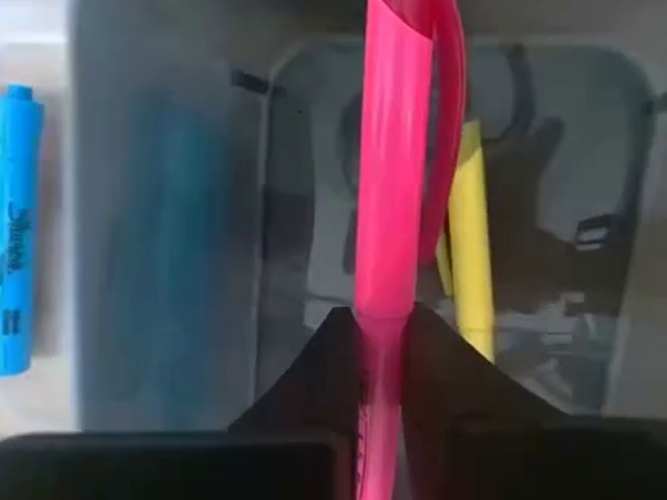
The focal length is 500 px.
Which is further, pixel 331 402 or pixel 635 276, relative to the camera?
pixel 635 276

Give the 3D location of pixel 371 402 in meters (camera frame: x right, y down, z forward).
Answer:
(0.007, 0.028, 0.093)

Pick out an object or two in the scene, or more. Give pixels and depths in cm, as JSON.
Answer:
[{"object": "yellow marker", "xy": [469, 240], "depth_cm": 16.3}, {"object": "pink marker", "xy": [391, 146], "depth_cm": 8.8}]

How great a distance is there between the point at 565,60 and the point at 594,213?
0.160 ft

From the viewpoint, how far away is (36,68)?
0.211 metres

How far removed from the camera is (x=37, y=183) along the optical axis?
20.8 cm

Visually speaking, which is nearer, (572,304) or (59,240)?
(572,304)

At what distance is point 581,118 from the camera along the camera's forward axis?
0.511 feet

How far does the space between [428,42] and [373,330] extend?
0.054m

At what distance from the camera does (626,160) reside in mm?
154

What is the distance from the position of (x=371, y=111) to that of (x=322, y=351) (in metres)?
0.043

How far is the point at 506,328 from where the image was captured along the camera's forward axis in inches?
6.75

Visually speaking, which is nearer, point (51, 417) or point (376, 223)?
point (376, 223)

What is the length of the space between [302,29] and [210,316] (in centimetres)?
10.6

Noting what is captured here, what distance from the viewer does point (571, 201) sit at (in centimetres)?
16.0

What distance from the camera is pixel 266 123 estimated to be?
18.3 centimetres

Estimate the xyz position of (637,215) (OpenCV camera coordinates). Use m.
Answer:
(0.094, -0.011, 0.155)

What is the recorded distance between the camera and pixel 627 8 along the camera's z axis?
0.147m
